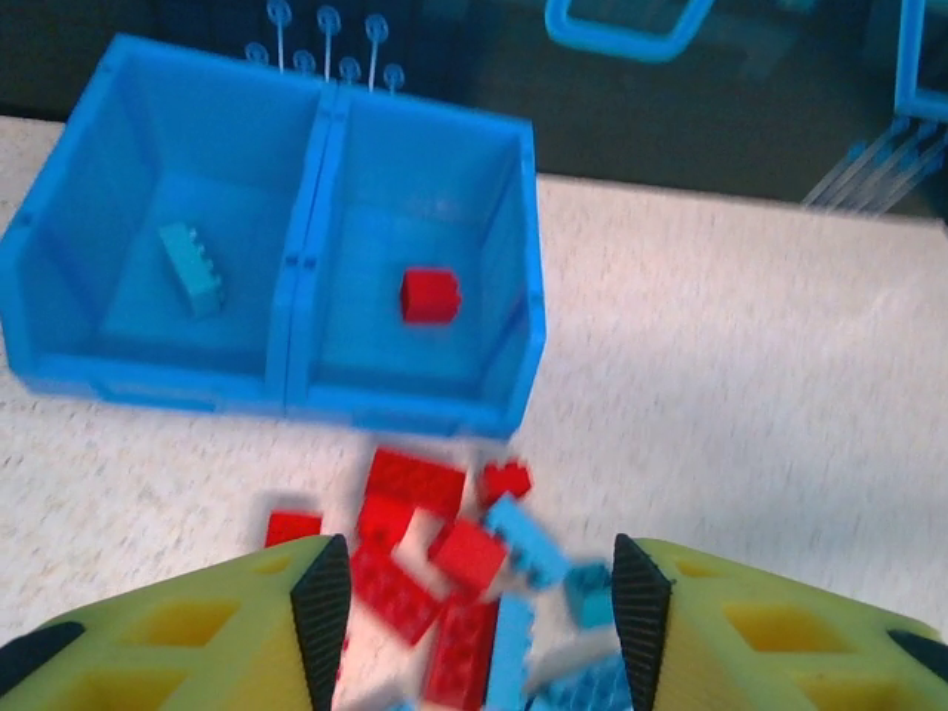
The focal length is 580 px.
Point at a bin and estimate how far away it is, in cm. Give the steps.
Pixel: (178, 388)
Opposite edges: (21, 205), (541, 278)
Apparent size = sqrt((541 - 21)**2 + (278 - 205)**2) = 525 px
True size ~ 30.3 cm
Distance from the camera = focal length * true size / apparent size = 580 * 30.3 / 525 = 33.5 cm
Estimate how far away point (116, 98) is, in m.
0.386
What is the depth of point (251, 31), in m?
0.447
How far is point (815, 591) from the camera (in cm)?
7.0
